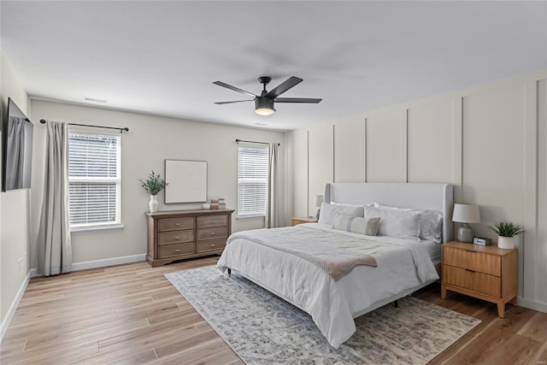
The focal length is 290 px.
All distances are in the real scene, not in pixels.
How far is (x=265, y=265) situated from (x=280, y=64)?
2.21m

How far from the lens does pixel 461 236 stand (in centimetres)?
359

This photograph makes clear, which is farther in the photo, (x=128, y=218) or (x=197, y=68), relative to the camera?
(x=128, y=218)

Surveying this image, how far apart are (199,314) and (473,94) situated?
425 centimetres

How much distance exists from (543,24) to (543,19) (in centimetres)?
9

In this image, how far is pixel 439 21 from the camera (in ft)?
7.11

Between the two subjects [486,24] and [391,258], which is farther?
[391,258]

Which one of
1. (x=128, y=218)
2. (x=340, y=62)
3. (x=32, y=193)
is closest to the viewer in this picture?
(x=340, y=62)

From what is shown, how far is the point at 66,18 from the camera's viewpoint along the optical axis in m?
2.16

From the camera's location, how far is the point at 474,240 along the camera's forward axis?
3.51m

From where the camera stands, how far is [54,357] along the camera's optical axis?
232 cm

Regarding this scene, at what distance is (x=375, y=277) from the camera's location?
2.81 meters

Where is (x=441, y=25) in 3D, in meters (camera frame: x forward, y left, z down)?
(2.21, -1.30, -1.21)

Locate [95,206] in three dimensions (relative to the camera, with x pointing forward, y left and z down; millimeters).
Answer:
(4770, 2963, 398)

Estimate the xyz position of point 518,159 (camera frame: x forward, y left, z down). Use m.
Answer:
(3.30, -2.81, -0.27)

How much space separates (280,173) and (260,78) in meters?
3.78

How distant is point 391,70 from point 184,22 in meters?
2.18

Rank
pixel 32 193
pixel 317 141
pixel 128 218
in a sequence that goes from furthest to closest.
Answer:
pixel 317 141 > pixel 128 218 > pixel 32 193

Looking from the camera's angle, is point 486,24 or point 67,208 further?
point 67,208

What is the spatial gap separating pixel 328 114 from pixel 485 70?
2477 mm

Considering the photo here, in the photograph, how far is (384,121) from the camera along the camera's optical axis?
4.73 meters

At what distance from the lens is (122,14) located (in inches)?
83.1

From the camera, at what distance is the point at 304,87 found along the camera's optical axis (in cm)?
370
